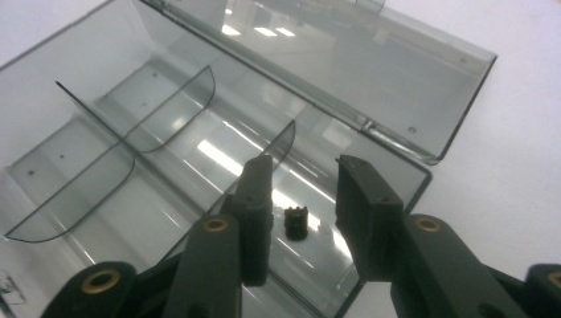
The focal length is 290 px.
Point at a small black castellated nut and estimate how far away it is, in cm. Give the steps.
Location: (297, 223)
Edges: (296, 207), (296, 240)
Apparent span = 240 - 207 = 33 px
Actual span ≈ 1.6 cm
Distance = focal length * actual span / apparent span = 290 * 1.6 / 33 = 14.1 cm
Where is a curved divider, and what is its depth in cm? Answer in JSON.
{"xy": [285, 142], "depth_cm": 14.3}
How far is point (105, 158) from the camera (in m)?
0.15
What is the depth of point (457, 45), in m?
0.19
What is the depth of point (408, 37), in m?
0.20
